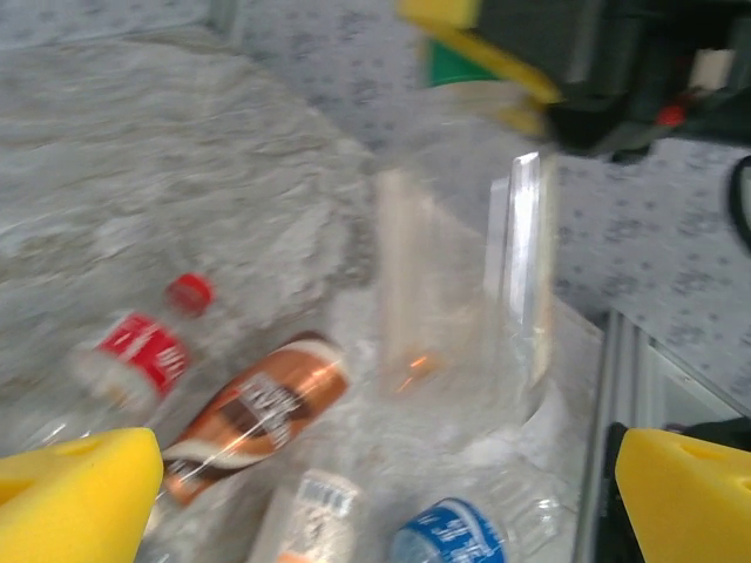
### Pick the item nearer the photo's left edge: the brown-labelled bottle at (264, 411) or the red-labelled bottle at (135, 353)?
the red-labelled bottle

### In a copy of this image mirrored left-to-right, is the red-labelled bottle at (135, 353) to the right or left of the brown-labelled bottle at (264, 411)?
right

